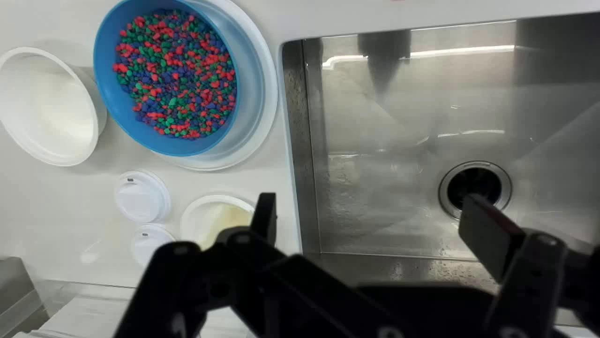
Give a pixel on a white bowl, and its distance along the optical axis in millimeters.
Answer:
[47,108], 494 millimeters

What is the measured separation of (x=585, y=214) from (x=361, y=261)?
1.278 ft

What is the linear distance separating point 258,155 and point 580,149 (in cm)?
50.1

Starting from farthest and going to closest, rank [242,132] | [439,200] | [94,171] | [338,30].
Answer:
1. [439,200]
2. [94,171]
3. [242,132]
4. [338,30]

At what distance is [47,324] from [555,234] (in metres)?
0.879

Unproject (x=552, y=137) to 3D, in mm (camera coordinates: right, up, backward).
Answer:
(396, 51, -545)

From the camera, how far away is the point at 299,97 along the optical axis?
542mm

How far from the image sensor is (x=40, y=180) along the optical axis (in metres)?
0.564

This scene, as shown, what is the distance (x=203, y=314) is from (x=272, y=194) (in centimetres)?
5.5

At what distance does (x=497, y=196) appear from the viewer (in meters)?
0.600

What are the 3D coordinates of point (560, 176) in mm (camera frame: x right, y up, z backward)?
(421, -11, -562)

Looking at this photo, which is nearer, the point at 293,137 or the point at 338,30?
the point at 338,30

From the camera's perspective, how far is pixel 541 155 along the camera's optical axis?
0.558 meters

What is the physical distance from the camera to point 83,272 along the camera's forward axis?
0.632m

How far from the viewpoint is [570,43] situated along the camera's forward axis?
0.495m

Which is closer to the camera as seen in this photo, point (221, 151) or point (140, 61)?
point (140, 61)

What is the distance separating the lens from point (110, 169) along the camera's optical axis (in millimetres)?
525

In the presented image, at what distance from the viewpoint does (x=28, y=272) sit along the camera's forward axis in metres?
0.664
